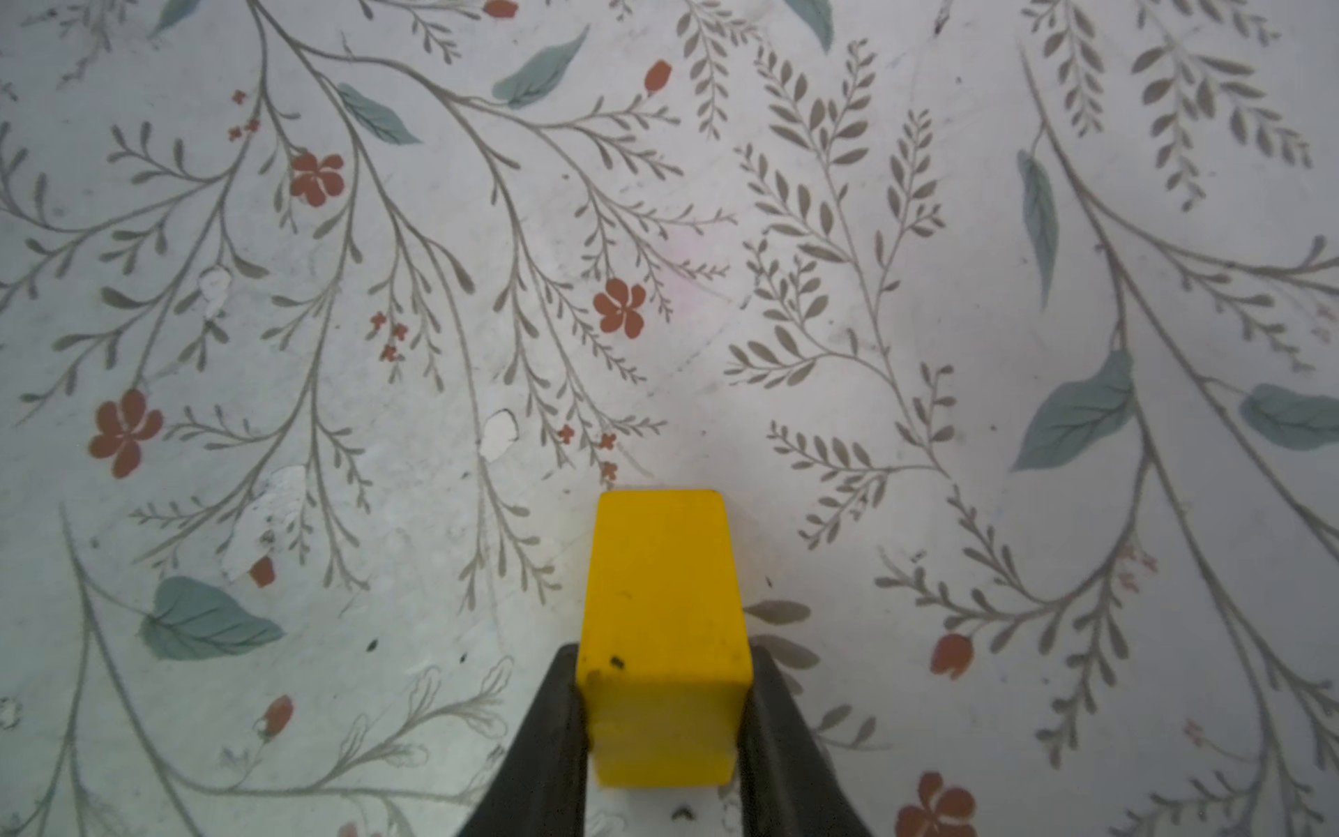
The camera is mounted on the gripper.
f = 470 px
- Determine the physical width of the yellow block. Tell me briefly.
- My estimate is 2.9 centimetres.
